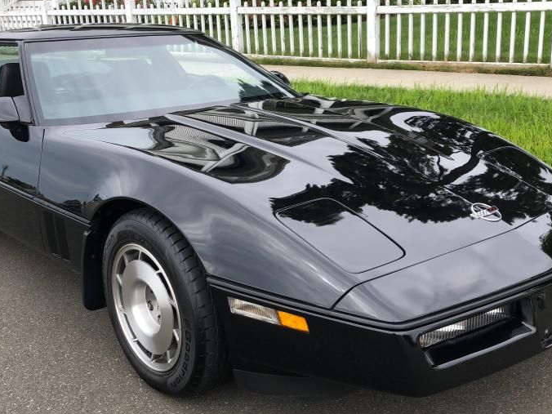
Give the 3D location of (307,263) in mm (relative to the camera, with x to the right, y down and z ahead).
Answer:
(101, 181, 2199)

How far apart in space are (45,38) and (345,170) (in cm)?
196

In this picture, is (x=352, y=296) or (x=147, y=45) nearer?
(x=352, y=296)

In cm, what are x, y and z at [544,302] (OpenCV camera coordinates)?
(89, 32, 228)

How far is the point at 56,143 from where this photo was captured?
3176mm

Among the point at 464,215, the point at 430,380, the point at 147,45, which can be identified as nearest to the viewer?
the point at 430,380

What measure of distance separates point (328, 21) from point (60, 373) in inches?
338

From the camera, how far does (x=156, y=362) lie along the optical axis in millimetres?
2748

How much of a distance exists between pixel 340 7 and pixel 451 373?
9.45 meters

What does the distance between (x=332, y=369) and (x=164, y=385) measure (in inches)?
32.1

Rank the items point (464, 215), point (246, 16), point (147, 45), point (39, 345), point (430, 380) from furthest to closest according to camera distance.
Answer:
point (246, 16) > point (147, 45) > point (39, 345) > point (464, 215) > point (430, 380)

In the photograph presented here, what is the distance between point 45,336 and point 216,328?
1292mm

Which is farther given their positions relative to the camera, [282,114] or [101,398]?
[282,114]

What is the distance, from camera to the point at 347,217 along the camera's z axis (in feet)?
7.89

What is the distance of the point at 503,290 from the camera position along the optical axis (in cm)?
220

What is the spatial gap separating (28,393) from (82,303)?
56 centimetres

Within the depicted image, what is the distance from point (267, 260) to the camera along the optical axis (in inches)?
88.8

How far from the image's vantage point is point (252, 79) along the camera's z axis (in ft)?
13.4

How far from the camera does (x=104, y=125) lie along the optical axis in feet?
10.9

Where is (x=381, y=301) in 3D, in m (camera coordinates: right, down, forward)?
(0.32, 0.29, 2.09)

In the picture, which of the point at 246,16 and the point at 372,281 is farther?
the point at 246,16

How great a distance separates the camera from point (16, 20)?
15.6 m

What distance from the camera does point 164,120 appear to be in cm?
335
